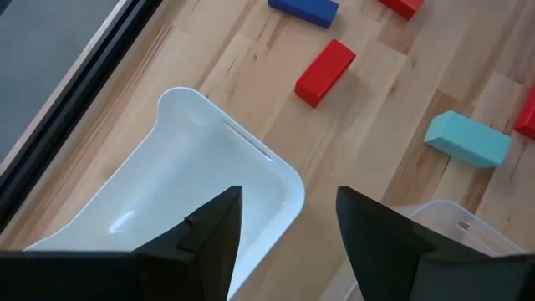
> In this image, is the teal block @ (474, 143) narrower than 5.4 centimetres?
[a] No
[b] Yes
b
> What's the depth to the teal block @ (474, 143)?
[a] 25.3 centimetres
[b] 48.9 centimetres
a
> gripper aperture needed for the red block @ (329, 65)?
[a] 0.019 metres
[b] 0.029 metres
b
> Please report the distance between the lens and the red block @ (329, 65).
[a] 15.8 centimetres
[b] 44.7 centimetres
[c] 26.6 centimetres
c
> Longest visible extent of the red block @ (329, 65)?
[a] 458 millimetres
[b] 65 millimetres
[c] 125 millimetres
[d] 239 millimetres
b
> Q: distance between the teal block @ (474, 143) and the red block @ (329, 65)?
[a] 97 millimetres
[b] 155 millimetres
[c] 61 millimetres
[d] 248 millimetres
b
